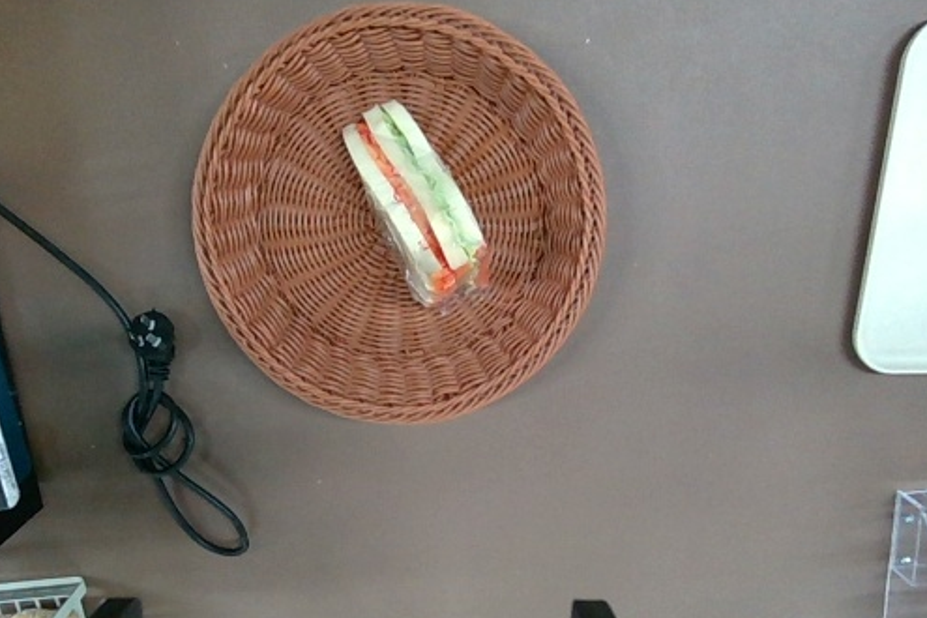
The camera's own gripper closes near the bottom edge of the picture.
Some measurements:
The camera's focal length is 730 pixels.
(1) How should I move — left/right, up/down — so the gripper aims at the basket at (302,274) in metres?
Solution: left 0.075; up 0.065
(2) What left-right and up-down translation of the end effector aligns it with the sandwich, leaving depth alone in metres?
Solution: right 0.023; up 0.099
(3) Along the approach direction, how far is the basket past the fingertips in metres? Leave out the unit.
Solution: 0.420
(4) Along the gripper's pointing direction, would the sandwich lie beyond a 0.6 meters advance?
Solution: Nope.
